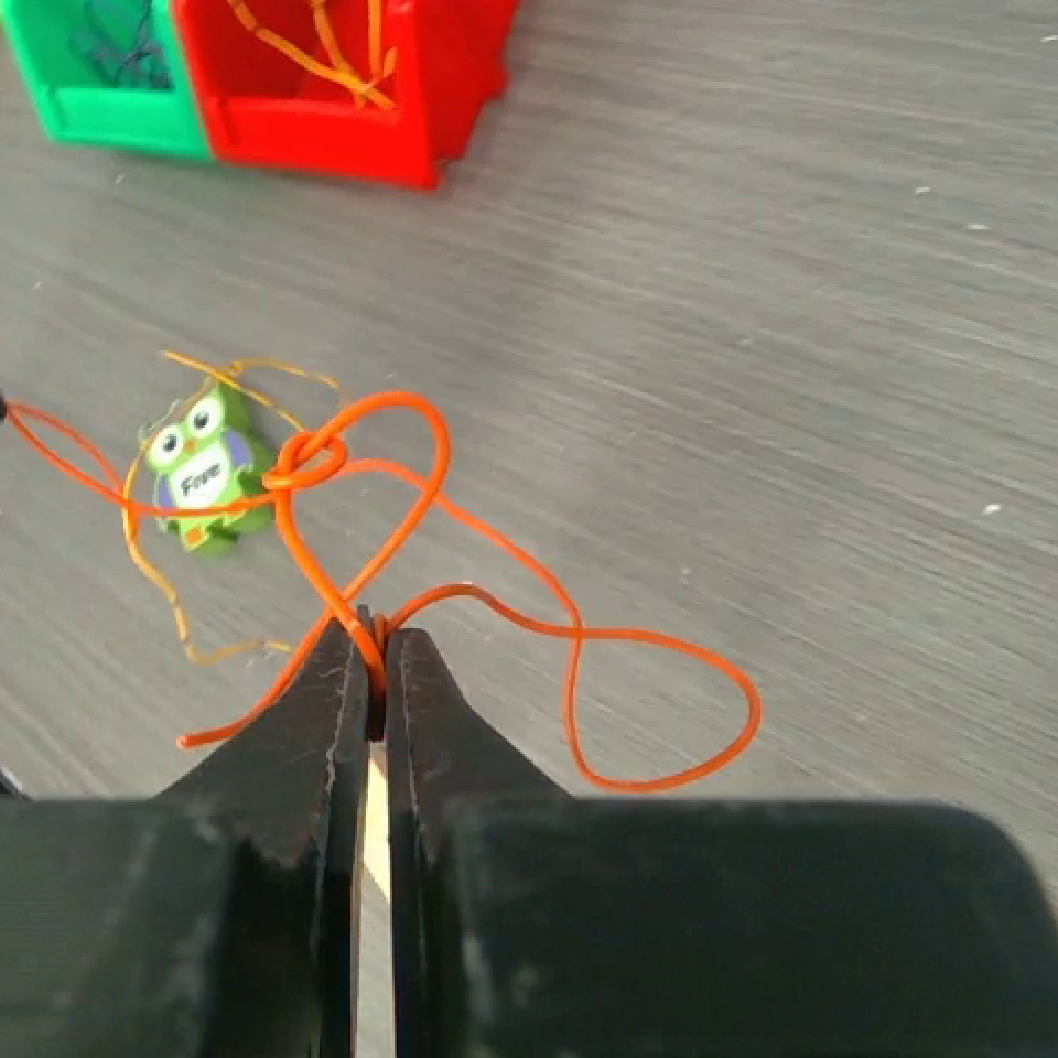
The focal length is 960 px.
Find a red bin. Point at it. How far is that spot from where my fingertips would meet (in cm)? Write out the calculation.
Where the fingertips would meet: pixel (378, 640), depth ≈ 14.9 cm
Red bin: pixel (285, 120), depth ≈ 39.3 cm
Forward = object depth - fingertip depth = 39.3 - 14.9 = 24.4 cm
Right of the fingertips ≈ -4.3 cm
Down from the fingertips ≈ -18.7 cm
Total distance = sqrt(forward^2 + right^2 + down^2) = sqrt(24.4^2 + (-4.3)^2 + (-18.7)^2) = 31.0 cm
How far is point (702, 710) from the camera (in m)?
0.31
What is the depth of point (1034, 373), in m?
0.28
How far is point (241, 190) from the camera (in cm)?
45.9
